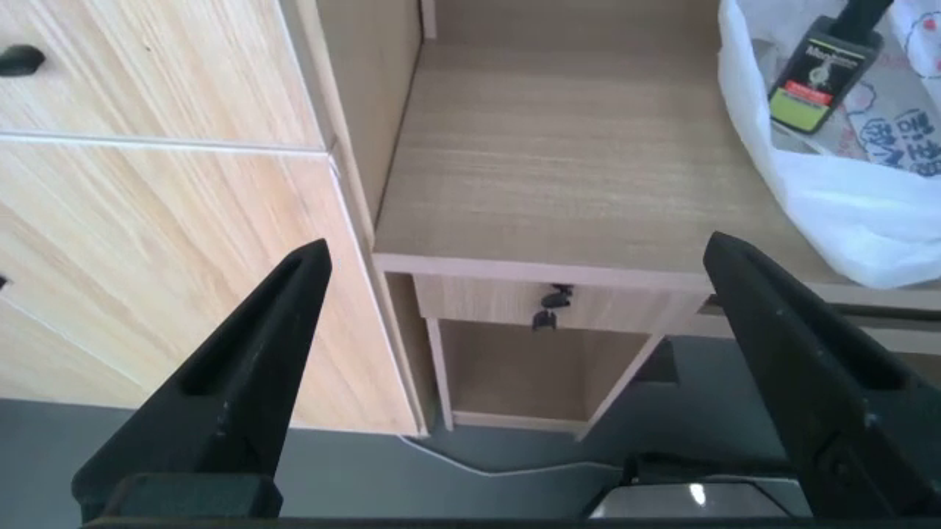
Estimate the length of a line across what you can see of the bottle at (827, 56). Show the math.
Actual span ≈ 6.4 cm
Endpoints: (803, 38), (857, 79)
Apparent span = √((857 - 803)² + (79 - 38)²) = 68 px
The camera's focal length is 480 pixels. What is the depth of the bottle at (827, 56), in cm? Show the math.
Distance from the camera = focal length · actual span / apparent span = 480 · 6.4 / 68 = 45.2 cm
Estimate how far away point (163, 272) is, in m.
0.492
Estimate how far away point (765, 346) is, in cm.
10.3
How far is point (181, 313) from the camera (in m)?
0.576
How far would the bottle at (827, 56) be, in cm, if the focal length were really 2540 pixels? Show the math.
Distance from the camera = focal length · actual span / apparent span = 2540 · 6.4 / 68 = 239.1 cm
